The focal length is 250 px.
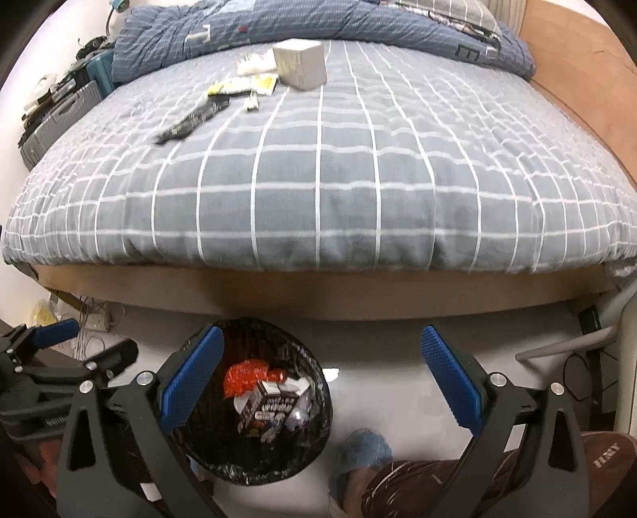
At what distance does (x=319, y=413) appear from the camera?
316 millimetres

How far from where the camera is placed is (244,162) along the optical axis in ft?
0.593

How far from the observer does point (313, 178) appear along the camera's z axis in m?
0.179

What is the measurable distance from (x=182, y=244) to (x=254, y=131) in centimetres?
12.0

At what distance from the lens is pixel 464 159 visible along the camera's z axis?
0.191 meters

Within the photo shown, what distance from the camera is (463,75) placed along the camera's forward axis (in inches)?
16.85

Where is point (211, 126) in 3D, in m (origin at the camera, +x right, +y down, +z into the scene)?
(-0.123, -0.145, 0.218)

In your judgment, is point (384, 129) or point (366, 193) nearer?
point (366, 193)

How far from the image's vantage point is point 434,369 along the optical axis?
96 mm

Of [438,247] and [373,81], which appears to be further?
[373,81]

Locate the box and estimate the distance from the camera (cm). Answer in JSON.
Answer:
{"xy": [275, 406], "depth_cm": 42.0}

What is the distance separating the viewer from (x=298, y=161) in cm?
18.2

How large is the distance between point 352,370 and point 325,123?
1.784 ft

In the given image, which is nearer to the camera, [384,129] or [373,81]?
[384,129]

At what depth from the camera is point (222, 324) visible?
1.230 ft

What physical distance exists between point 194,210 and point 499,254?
0.270 metres

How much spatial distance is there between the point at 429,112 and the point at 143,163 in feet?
1.113

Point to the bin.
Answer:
(223, 469)

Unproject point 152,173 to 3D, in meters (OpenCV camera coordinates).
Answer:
(-0.165, -0.083, 0.183)
